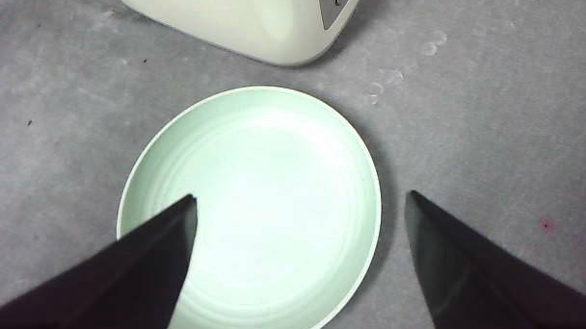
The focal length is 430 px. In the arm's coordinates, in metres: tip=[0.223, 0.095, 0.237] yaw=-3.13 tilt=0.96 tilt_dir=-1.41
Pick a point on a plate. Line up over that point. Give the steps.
Plate: at (264, 199)
Where the gripper would land: (359, 312)
Gap right in the picture ≈ -0.070 m
Gap up in the picture ≈ 0.082 m
Picture right, in the arm's axes = (cos(yaw), sin(yaw)) = (cos(-3.13), sin(-3.13)) = (-1.000, -0.012)
Picture up, in the arm's axes = (-sin(yaw), cos(yaw)) = (0.012, -1.000)
Move = gap right · picture right + gap up · picture up = -0.070 · (-1.000, -0.012) + 0.082 · (0.012, -1.000) = (0.071, -0.081) m
Target = tip + move = (0.223, 0.095) + (0.071, -0.081) = (0.294, 0.014) m
Distance to move = √(0.071² + (-0.081)²) = 0.108 m
Lined up before moving (within 0.02 m)? 0.108 ≥ 0.02, so no
